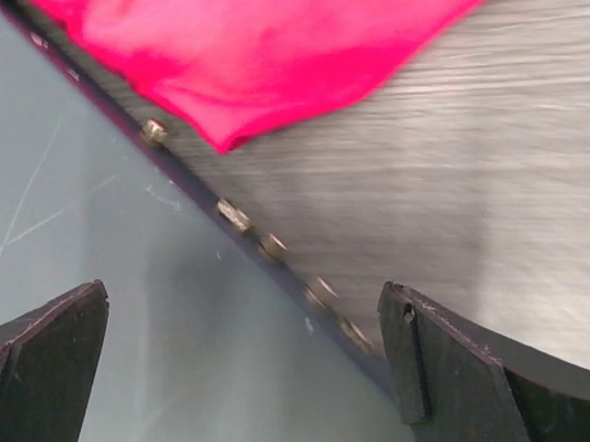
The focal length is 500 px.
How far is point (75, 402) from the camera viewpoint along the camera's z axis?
119 mm

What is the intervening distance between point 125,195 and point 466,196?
0.124 metres

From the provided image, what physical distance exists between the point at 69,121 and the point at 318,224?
0.104m

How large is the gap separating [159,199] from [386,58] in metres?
0.097

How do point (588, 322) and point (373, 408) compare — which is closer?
point (373, 408)

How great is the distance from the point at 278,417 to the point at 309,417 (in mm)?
10

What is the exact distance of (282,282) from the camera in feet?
0.559

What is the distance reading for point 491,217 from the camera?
0.187 meters

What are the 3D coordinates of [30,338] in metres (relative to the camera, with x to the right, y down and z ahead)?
(-0.052, 0.023, 0.094)

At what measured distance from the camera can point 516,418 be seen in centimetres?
7.7

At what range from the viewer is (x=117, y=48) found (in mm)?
201

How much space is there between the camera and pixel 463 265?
189mm

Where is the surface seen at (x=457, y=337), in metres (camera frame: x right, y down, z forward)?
(0.032, 0.023, 0.101)

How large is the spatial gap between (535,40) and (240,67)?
107 mm

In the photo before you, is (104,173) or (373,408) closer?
(373,408)

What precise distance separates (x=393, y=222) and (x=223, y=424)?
0.316ft

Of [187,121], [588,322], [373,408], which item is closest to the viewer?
[373,408]

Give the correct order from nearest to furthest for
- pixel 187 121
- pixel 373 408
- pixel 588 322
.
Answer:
pixel 373 408
pixel 588 322
pixel 187 121

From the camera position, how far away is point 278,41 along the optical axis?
0.630ft

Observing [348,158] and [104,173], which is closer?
[104,173]

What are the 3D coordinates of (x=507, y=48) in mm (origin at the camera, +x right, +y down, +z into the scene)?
(76, -62, 189)

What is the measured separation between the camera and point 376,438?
15.4 centimetres

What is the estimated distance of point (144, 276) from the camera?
17.4 centimetres
